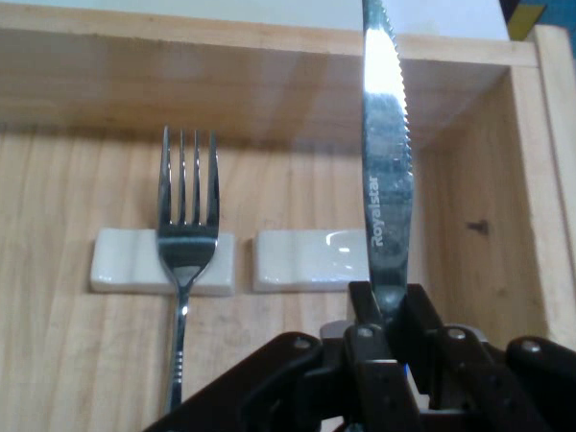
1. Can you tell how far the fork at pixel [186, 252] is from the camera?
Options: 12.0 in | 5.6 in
12.0 in
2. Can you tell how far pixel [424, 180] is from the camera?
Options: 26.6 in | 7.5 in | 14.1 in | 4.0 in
14.1 in
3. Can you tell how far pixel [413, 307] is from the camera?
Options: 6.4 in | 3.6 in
6.4 in
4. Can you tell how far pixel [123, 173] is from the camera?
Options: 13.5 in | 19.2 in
13.5 in
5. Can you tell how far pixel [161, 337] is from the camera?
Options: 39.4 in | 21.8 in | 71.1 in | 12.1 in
12.1 in
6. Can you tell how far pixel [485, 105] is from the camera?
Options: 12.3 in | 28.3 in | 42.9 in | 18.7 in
12.3 in
